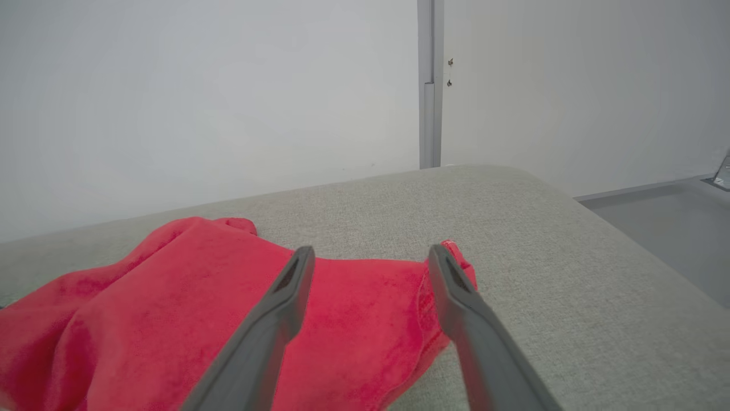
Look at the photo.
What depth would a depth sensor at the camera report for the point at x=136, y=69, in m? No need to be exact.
The point at x=136, y=69 sits 0.44 m from the camera.
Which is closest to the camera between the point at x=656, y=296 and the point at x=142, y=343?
From the camera's viewpoint, the closer of the point at x=656, y=296 and the point at x=142, y=343 is the point at x=142, y=343.
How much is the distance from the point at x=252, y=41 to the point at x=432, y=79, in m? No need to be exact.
Measured point to point, the point at x=252, y=41 and the point at x=432, y=79 are 0.33 m apart.
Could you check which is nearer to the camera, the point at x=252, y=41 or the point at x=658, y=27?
When the point at x=252, y=41 and the point at x=658, y=27 are compared by distance to the camera, the closer is the point at x=252, y=41.
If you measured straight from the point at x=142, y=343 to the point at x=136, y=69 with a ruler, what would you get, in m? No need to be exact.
Measured in 3D, the distance from the point at x=142, y=343 to the point at x=136, y=69 is 0.48 m.
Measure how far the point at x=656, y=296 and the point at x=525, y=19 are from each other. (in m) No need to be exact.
The real-world distance between the point at x=656, y=296 and the point at x=525, y=19 is approximately 0.56 m.
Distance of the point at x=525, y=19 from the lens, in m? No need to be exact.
The range from the camera to the point at x=525, y=19 is 0.54 m.
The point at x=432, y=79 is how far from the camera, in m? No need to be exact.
The point at x=432, y=79 appears at a camera distance of 0.54 m.
